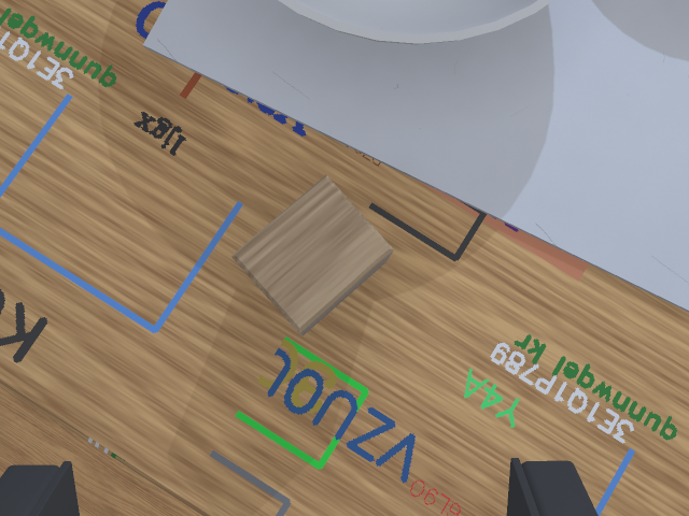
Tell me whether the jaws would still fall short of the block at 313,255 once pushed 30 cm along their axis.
No
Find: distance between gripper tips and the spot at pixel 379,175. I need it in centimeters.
17.9 cm
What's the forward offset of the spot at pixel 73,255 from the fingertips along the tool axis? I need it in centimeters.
16.0 cm
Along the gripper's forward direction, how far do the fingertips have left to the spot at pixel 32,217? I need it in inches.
6.5 in
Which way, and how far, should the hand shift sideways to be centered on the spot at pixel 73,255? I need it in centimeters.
Left: 9.4 cm
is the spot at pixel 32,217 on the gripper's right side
No
